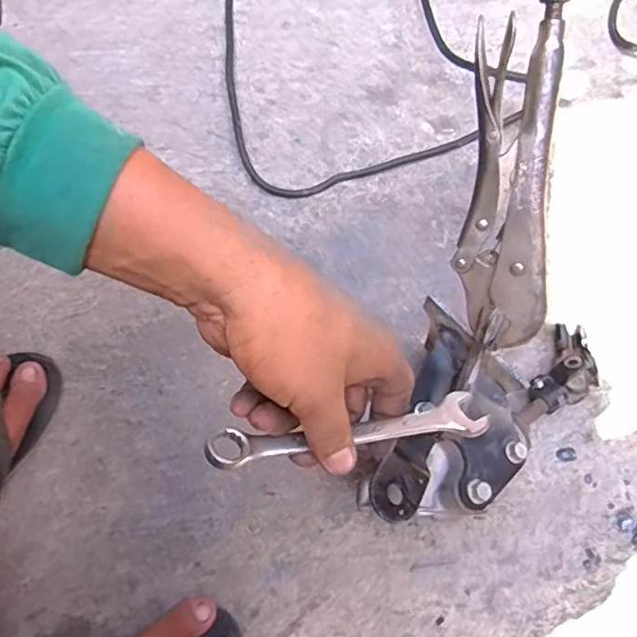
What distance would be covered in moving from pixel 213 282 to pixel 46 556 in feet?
1.46

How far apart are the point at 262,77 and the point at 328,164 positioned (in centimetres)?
13.4

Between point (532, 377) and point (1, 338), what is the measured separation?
0.54 metres

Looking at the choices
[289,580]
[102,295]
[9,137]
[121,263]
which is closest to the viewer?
[9,137]

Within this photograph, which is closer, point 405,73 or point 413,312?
point 413,312

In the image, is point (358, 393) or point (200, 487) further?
point (200, 487)

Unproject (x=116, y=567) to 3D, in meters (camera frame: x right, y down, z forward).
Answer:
(-0.191, 0.236, 0.549)

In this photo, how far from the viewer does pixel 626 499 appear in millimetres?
575

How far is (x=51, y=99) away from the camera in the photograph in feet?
0.76

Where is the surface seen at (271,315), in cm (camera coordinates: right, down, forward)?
(-2.0, -0.1, 24.9)

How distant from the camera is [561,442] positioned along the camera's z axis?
58.5 centimetres

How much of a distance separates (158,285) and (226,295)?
36 mm

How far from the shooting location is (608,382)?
0.60 meters

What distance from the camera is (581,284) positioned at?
62.4 centimetres

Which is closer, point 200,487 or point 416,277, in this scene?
point 200,487

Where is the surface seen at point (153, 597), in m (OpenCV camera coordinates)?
(-0.155, 0.261, 0.543)

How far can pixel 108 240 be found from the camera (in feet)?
0.81

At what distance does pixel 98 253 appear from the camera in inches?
9.94

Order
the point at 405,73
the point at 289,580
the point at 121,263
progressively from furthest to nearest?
the point at 405,73
the point at 289,580
the point at 121,263

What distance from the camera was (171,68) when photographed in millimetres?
683

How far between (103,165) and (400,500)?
11.45 inches

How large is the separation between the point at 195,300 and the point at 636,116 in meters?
0.65

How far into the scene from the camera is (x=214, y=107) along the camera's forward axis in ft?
2.20
